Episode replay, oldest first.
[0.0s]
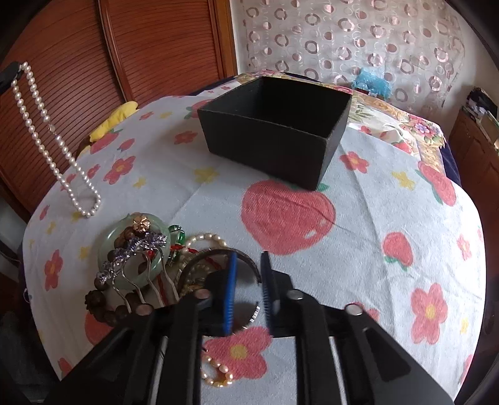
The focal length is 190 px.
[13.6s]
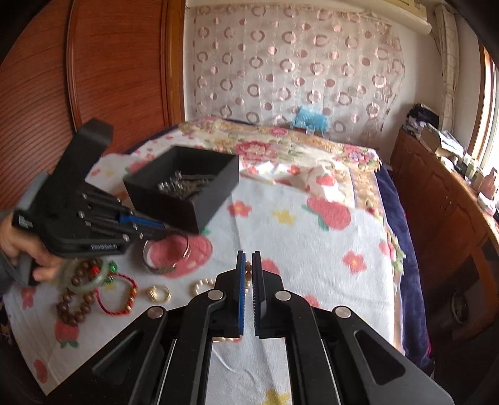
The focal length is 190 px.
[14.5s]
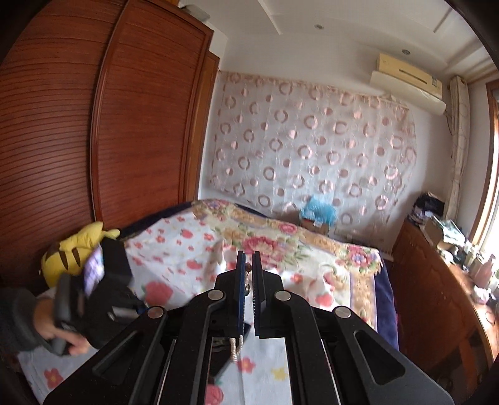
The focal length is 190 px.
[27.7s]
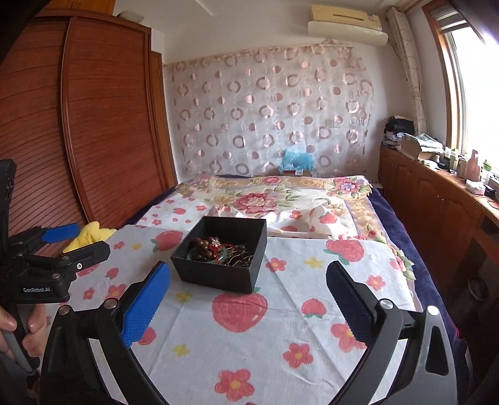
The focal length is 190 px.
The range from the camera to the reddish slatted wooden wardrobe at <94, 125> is 68.6 centimetres.
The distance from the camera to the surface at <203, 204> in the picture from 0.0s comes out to 16.8 centimetres.
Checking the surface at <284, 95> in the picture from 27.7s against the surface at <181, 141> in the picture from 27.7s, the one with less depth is the surface at <284, 95> in the picture from 27.7s.
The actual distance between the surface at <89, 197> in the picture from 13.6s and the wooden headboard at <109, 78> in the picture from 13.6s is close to 100.7 centimetres.
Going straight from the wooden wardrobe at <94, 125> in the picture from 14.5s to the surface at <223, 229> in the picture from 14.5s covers 98.4 centimetres.
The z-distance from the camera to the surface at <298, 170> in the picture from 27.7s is 190.4 centimetres.
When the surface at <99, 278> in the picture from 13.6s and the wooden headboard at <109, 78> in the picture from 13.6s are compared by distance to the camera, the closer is the surface at <99, 278> in the picture from 13.6s.
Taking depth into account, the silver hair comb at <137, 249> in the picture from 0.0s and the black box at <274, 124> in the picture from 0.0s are 13.5 centimetres apart.
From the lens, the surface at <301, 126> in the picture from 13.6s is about 169.1 centimetres away.
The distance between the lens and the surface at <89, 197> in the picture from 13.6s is 15.4 centimetres.
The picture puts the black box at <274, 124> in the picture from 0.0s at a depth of 13.3 centimetres.
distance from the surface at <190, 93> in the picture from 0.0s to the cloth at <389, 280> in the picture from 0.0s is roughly 122.1 centimetres
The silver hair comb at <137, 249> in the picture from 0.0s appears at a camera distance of 11.7 centimetres.
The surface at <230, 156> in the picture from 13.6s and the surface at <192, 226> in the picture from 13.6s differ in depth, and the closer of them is the surface at <192, 226> in the picture from 13.6s.
